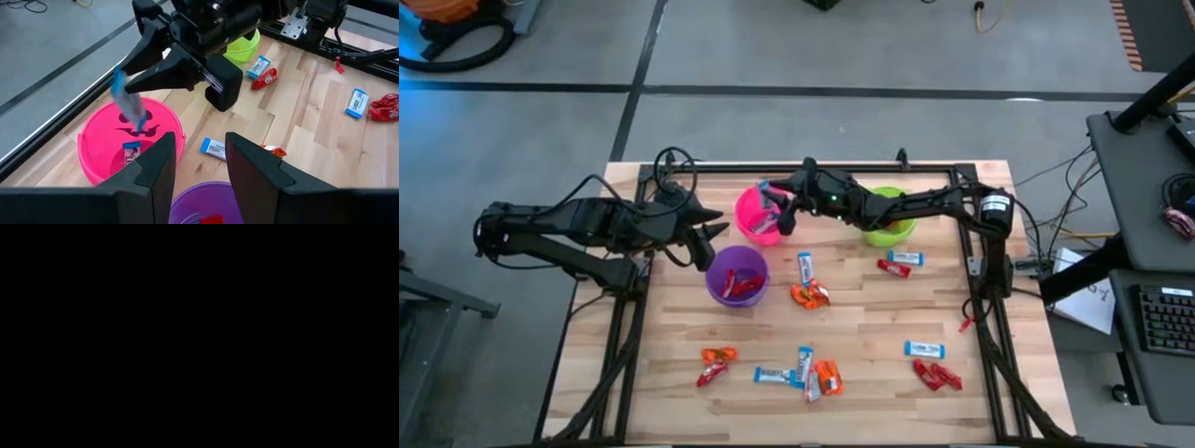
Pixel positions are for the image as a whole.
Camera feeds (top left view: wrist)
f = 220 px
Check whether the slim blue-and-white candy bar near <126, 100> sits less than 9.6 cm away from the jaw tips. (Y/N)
N

